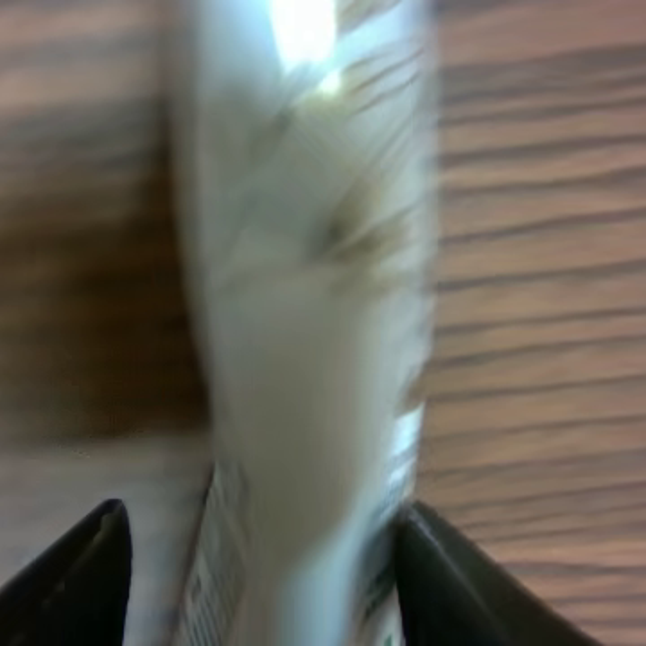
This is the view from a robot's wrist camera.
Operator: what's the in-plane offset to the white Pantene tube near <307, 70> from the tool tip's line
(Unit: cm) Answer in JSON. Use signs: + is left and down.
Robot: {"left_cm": -0.8, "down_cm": -6.9}
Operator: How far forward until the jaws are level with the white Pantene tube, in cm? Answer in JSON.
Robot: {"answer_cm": 3.7}
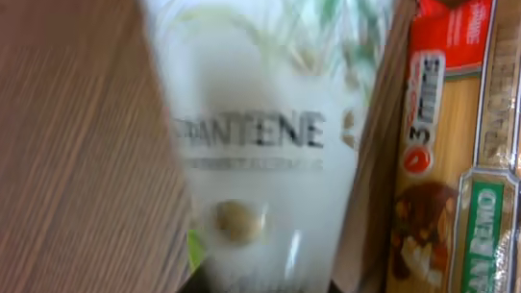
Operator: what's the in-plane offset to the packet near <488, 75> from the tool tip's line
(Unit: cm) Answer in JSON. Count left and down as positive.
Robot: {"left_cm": -11.6, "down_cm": -4.3}
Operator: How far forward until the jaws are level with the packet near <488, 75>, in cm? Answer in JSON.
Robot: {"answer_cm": 8.8}
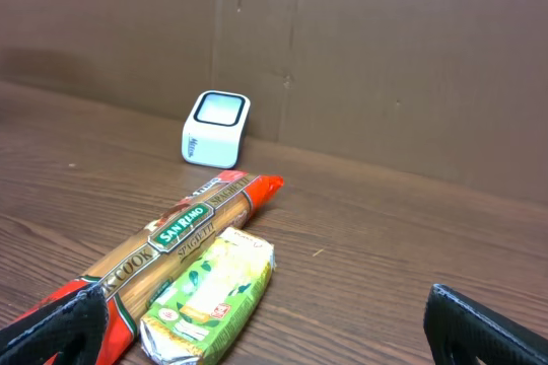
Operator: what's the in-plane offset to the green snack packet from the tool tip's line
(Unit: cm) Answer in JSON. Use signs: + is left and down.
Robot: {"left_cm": 5.2, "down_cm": 12.5}
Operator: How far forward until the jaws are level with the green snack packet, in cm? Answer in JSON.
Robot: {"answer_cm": 11.0}
